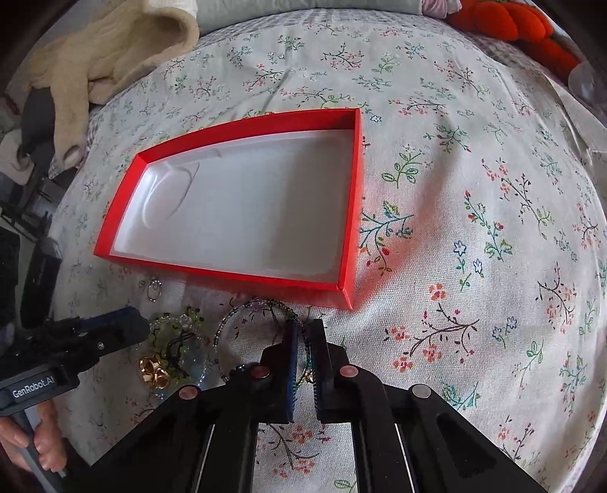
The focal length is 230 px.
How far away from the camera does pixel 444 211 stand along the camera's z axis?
0.416 ft

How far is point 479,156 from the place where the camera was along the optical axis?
132 millimetres

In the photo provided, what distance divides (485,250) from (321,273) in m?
0.11

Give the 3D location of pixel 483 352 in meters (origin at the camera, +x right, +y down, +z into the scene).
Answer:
(0.106, 0.050, 0.102)

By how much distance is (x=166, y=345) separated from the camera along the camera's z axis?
0.461 ft

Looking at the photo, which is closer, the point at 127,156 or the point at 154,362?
the point at 154,362

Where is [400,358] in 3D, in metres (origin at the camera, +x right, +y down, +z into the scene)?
(0.052, 0.050, 0.114)

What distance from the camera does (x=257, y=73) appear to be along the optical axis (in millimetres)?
235

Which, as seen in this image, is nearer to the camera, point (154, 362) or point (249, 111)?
point (154, 362)

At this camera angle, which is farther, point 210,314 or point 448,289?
point 210,314

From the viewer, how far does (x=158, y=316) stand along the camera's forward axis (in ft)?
0.51

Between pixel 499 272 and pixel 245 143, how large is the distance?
0.588 ft

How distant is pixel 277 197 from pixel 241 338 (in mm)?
82

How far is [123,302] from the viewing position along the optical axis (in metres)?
0.17

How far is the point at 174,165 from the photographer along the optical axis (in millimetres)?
147

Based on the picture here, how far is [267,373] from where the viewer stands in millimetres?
75

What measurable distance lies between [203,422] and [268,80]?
0.35m
